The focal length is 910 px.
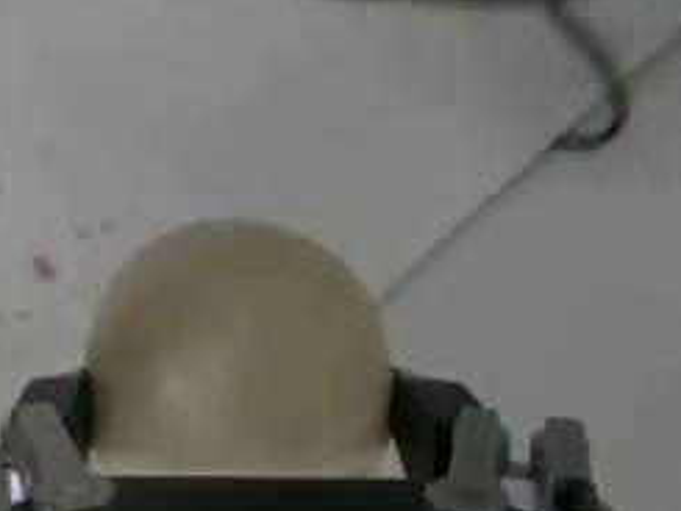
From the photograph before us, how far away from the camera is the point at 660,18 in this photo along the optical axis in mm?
599

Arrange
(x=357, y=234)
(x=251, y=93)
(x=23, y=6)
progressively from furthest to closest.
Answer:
(x=357, y=234) > (x=251, y=93) > (x=23, y=6)

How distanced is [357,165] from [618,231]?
0.19m

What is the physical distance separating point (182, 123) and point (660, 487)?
0.45 m

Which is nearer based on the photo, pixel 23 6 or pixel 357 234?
pixel 23 6

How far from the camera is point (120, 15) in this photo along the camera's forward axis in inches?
18.58

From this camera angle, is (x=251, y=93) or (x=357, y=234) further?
(x=357, y=234)

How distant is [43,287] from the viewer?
50.8cm

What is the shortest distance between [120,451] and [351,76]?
35.0 centimetres

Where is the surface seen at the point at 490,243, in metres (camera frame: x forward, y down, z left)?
(0.600, -0.009, -0.092)

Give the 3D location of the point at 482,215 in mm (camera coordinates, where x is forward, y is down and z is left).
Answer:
(593, -26, -86)

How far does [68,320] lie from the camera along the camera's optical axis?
1.711 feet

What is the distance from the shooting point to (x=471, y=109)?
56.8cm

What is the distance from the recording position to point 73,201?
1.633 feet

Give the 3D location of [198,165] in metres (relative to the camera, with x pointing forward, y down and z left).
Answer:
(0.517, -0.052, 0.082)

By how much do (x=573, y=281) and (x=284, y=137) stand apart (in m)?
0.23

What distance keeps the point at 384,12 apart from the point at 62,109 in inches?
7.63

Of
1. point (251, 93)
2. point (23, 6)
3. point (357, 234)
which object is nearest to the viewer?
point (23, 6)

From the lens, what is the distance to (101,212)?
506mm

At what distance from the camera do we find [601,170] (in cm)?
61.2

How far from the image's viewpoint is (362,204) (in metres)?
0.56

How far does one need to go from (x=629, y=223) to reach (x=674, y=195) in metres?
0.04
